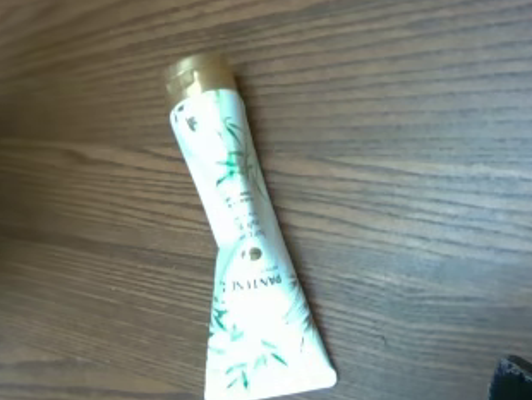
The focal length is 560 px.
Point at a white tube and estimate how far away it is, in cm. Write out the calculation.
Position in the image: (266, 352)
Endpoints: (208, 55), (271, 396)
Size in the image = sqrt((271 - 208)^2 + (396 - 55)^2) = 347 px
Physical size ≈ 20.9 cm
Depth = focal length * physical size / size in the image = 560 * 20.9 / 347 = 33.7 cm
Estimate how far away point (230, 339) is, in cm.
31.9
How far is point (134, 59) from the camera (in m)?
0.427
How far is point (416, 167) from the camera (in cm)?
32.5
